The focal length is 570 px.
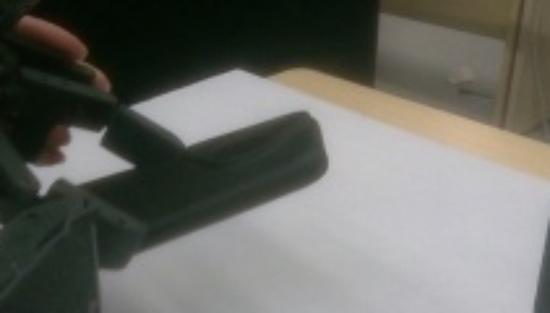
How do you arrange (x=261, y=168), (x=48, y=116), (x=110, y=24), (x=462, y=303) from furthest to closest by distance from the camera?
(x=110, y=24) > (x=462, y=303) > (x=48, y=116) > (x=261, y=168)

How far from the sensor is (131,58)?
134.1 cm

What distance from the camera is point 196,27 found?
4.742 feet

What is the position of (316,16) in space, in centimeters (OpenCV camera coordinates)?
(11.7, -39.1, 162.6)

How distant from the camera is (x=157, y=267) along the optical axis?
36.0 cm

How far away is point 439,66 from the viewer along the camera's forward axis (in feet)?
8.17

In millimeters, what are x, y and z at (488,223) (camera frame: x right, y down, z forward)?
(144, 45, 383)

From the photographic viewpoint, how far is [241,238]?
0.38 meters

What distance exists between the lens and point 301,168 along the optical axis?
0.709 feet

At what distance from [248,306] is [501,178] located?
226 mm

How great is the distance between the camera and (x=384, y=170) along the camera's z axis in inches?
17.79

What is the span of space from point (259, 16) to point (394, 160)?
3.887 ft

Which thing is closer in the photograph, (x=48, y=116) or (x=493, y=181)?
(x=48, y=116)

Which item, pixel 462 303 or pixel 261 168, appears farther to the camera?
pixel 462 303

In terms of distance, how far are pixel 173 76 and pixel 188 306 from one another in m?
1.17

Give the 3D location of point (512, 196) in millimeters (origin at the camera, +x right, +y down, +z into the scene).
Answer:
(171, 30, 409)

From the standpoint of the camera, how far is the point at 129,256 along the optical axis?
0.21 metres

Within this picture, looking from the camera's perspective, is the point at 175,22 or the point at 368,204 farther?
the point at 175,22

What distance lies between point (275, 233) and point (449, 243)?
0.12m

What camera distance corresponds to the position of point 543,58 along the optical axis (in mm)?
1723

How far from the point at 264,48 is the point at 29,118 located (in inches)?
55.22

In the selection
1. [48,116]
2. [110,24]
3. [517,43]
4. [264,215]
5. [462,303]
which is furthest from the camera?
[517,43]

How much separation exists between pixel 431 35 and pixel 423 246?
99.17 inches
